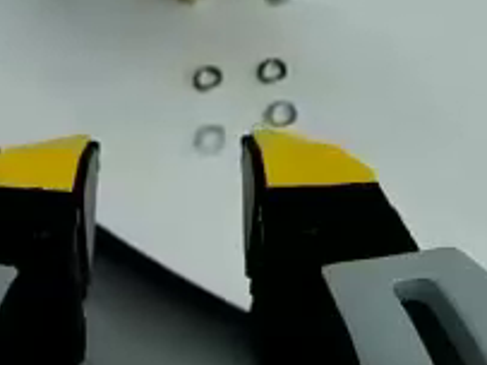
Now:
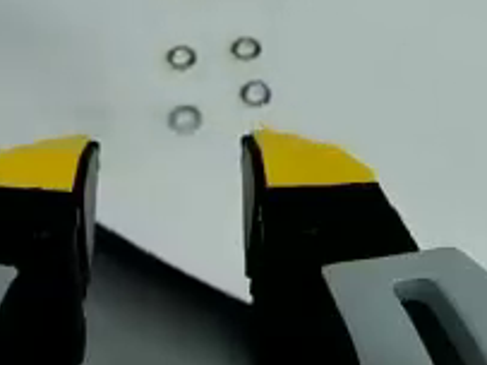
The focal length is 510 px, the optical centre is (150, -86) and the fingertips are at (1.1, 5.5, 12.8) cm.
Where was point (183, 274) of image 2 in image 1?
[190, 285]
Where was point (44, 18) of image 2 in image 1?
[70, 34]
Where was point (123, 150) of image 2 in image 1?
[144, 166]
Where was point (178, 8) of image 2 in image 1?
[205, 28]
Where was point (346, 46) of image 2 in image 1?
[371, 68]
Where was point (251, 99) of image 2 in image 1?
[276, 120]
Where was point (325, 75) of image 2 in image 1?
[349, 96]
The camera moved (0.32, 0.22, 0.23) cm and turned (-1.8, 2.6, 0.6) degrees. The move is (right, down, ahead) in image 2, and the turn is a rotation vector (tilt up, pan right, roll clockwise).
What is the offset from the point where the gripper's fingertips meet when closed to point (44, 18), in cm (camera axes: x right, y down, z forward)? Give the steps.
In image 1: (70, 34)
Lens distortion: small
Corrected for the turn = (70, 34) rotated by (1.8, -2.6, -0.6) degrees = (48, 19)
Shift in x = 48 - 44 = 4 px, too small to triangulate
Estimated depth ≈ 37.0 cm
Right of the camera ≈ -7.9 cm
Down from the camera ≈ 7.8 cm
From the fingertips = (right, down, depth) - fingertips = (-7.9, 7.8, 37.0) - (1.1, 5.5, 12.8) = (-9.0, 2.3, 24.2) cm
Would closing now pinch that exact spot? no
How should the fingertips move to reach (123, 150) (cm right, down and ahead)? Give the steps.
In image 1: (144, 166)
Lens distortion: too large to triangulate
Estimated depth ≈ 27.4 cm
Right of the camera ≈ -1.6 cm
Down from the camera ≈ 13.7 cm
From the fingertips = (right, down, depth) - fingertips = (-1.6, 13.7, 27.4) - (1.1, 5.5, 12.8) = (-2.7, 8.2, 14.6) cm
Would closing now pinch that exact spot? no
